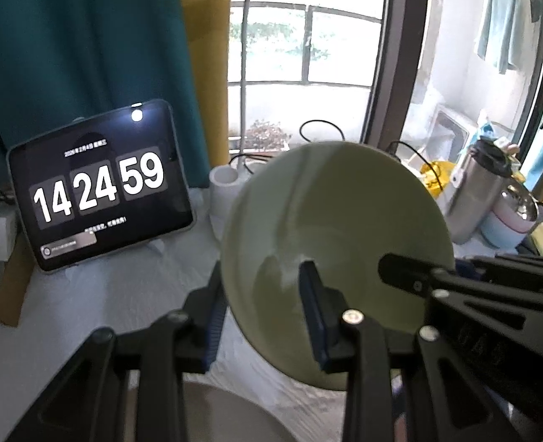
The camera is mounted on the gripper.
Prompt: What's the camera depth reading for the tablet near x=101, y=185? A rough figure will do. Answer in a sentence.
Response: The estimated depth of the tablet near x=101, y=185 from the camera is 0.27 m.

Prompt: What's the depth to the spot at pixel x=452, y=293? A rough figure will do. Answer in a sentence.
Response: In camera coordinates, the spot at pixel x=452, y=293 has a depth of 0.07 m.

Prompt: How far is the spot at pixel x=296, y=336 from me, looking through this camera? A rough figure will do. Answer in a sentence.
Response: The spot at pixel x=296, y=336 lies at roughly 0.13 m from the camera.

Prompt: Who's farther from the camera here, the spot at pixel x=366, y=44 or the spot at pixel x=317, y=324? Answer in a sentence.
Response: Between the spot at pixel x=366, y=44 and the spot at pixel x=317, y=324, the object deeper in the scene is the spot at pixel x=366, y=44.

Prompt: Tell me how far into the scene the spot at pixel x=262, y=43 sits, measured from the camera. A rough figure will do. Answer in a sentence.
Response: The distance from the camera to the spot at pixel x=262, y=43 is 1.53 m.

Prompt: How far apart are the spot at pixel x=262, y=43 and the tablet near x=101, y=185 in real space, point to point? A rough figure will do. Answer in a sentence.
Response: The tablet near x=101, y=185 lies at a distance from the spot at pixel x=262, y=43 of about 1.76 m.

